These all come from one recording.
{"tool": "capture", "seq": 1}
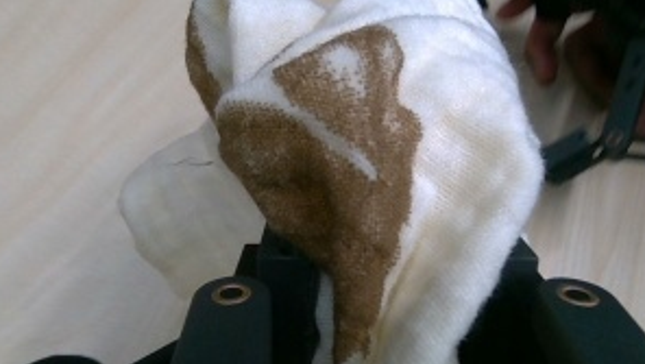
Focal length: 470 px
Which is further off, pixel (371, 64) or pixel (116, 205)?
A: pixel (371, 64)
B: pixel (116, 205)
B
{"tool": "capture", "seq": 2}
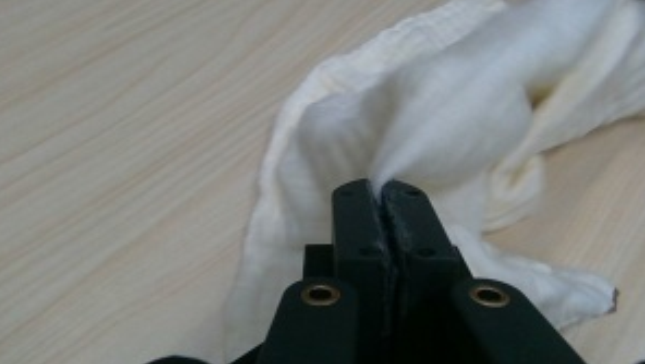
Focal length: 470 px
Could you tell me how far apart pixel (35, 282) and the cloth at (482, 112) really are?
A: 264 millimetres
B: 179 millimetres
B
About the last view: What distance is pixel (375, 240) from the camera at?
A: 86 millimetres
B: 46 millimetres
A
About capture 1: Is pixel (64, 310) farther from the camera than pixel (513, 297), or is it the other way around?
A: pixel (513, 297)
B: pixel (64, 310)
B
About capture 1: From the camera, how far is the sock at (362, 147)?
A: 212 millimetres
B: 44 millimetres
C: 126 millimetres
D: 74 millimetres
D
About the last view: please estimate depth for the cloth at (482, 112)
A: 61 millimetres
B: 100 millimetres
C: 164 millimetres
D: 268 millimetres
C
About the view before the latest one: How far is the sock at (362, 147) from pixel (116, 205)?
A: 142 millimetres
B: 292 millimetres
A
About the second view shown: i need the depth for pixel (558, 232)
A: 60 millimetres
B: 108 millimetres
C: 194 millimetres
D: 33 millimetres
C
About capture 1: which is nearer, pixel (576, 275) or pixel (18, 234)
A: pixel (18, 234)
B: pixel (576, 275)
A
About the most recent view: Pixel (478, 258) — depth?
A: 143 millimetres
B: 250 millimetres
A
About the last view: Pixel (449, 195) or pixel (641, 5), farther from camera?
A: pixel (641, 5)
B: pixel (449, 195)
A
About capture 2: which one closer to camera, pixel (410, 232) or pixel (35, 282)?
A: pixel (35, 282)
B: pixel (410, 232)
B
